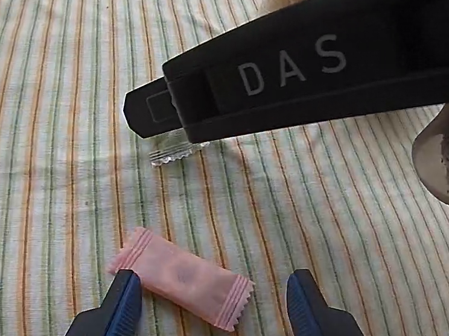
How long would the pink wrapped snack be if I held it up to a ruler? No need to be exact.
Approx. 2 inches.

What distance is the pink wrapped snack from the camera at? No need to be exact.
Approx. 5 inches.

